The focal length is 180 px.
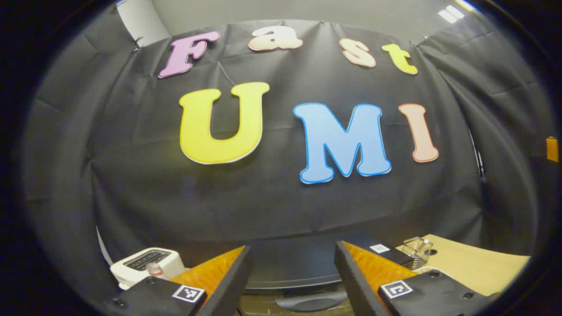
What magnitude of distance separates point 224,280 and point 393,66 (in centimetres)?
121.4

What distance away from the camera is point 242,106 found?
0.646 m

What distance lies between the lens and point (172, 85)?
68.2cm

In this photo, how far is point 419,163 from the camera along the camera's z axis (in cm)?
62.5

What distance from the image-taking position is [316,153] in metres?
0.625

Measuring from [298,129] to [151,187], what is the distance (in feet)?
2.014

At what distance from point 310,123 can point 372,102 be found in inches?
12.73

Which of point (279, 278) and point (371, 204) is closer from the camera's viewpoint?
point (279, 278)

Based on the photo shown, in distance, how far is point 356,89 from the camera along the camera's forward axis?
706 mm

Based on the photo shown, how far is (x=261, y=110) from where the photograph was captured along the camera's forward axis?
25.39 inches

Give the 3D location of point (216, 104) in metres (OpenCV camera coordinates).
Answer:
(-0.258, -0.242, 0.658)

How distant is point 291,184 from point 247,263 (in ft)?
1.579

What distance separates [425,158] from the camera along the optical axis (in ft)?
2.061

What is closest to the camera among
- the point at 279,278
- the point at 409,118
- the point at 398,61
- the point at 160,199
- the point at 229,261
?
the point at 229,261

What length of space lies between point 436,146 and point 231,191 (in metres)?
0.964

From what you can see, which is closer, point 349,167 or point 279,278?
point 279,278

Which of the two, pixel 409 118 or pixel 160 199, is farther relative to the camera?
pixel 409 118

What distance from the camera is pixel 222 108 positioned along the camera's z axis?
65.4 centimetres

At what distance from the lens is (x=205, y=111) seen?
63.7 centimetres

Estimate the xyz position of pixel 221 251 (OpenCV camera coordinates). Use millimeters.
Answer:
(-218, 380, 544)

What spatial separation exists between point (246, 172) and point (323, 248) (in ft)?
1.194

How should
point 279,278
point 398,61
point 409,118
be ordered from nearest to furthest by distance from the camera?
point 279,278 < point 409,118 < point 398,61

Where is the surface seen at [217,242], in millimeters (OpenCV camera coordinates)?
(-228, 336, 548)
